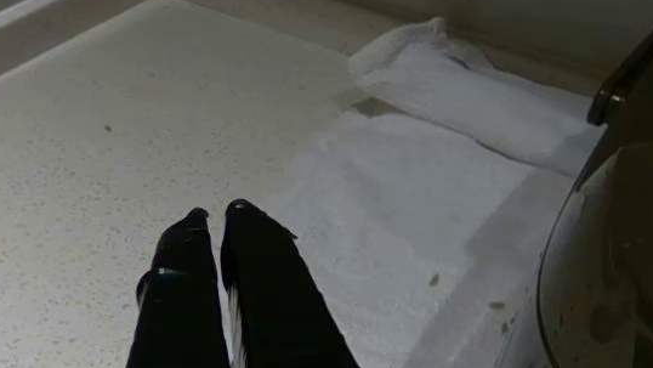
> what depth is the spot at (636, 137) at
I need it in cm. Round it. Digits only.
30
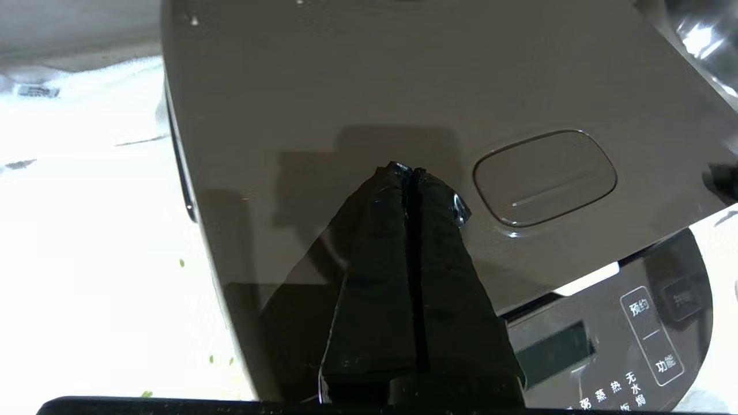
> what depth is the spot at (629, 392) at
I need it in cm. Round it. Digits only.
17
